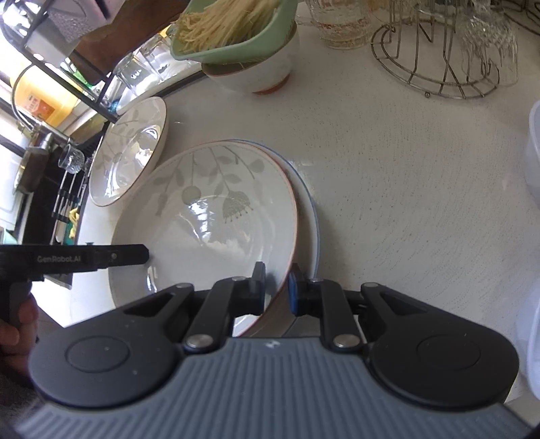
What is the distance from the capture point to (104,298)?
27.4 centimetres

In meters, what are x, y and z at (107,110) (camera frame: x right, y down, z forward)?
(-0.334, -0.194, 0.394)

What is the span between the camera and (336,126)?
0.754 feet

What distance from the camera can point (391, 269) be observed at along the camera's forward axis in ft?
0.55

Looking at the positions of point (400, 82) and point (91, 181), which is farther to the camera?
point (91, 181)

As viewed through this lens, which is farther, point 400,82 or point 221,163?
point 400,82

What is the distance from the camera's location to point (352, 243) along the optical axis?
188 mm

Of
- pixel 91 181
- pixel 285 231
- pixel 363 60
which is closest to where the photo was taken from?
pixel 285 231

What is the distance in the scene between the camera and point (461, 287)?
14.2 cm

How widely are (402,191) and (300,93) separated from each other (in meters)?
0.16

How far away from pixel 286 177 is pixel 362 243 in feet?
0.27

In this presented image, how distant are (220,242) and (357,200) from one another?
0.12 m

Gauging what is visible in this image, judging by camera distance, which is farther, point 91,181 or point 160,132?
point 91,181

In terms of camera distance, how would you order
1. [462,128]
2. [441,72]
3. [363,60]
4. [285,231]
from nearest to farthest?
[285,231] → [462,128] → [441,72] → [363,60]

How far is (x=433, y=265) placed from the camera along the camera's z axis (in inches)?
6.17

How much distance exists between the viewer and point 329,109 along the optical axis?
0.24m

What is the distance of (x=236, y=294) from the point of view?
0.290ft

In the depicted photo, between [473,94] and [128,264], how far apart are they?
367 mm

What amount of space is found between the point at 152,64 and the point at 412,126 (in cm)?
44.5

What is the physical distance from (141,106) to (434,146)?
0.41 metres

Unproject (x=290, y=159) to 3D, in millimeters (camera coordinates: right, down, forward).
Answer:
(16, -45, 236)

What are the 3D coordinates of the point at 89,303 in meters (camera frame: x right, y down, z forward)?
(-0.284, 0.148, 0.286)

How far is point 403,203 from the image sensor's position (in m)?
0.18
